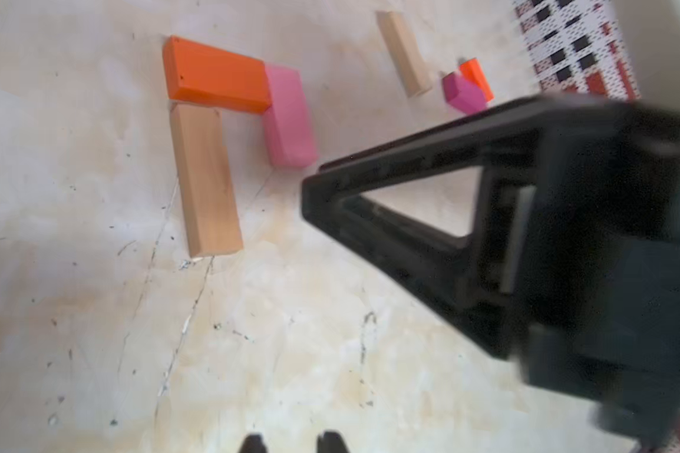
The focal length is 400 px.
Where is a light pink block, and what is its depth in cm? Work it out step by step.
Pixel: (289, 138)
Edges: (274, 65), (295, 166)
Size in the image = sqrt((295 - 274)^2 + (166 - 65)^2) = 103 px
Actual size: about 6.4 cm
Distance from the camera = focal length * actual size / size in the image = 400 * 6.4 / 103 = 24.9 cm
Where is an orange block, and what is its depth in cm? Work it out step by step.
Pixel: (214, 77)
Edges: (164, 66), (267, 84)
Size in the image = sqrt((267 - 164)^2 + (84 - 66)^2) = 105 px
Actual size: about 6.2 cm
Distance from the camera = focal length * actual size / size in the image = 400 * 6.2 / 105 = 23.6 cm
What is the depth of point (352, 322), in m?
0.26
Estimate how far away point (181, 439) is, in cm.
17.8
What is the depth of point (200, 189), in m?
0.20
